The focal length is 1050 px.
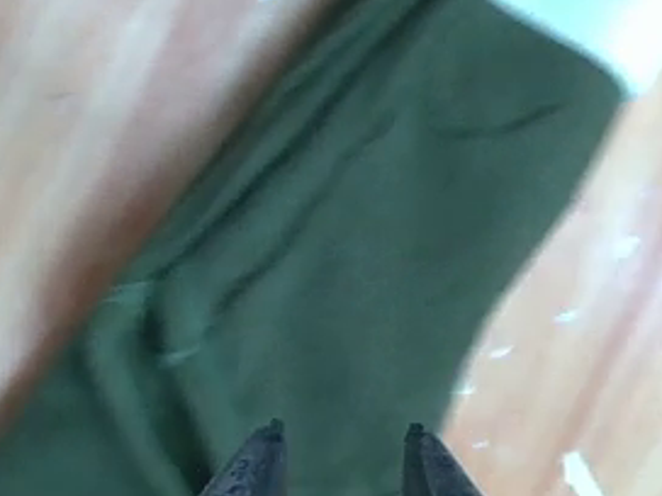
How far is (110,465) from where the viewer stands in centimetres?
22.5

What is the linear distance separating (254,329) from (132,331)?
0.026 meters

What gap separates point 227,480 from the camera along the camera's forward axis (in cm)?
12.0

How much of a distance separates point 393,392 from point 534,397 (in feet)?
0.168

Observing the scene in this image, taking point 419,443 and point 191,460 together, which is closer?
point 419,443

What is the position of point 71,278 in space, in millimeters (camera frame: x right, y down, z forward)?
(-54, 7, 220)

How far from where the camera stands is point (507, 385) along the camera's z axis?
0.273 m

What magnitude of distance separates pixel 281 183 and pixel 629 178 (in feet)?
0.354

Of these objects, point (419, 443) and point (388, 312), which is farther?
point (388, 312)

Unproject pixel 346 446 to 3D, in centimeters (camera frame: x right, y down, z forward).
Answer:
(0.4, 4.7, 24.5)

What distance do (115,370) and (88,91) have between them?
58 millimetres

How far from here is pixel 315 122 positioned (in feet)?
0.740

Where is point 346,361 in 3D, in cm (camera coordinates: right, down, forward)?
(0.4, 2.6, 23.9)

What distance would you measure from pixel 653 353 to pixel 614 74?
8.6 cm

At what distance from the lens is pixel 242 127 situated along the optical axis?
0.226 meters

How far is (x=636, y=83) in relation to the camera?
25.7cm

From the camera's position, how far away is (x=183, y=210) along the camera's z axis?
0.222 metres

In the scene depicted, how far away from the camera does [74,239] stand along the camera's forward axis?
0.717 feet

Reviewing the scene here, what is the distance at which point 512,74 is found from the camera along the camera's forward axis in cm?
23.9

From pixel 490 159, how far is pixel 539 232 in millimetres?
24
